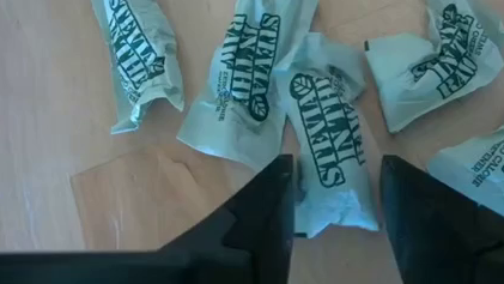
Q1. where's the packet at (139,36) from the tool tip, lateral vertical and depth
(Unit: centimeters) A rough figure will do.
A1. 6 to the left, 4 up and 2 forward

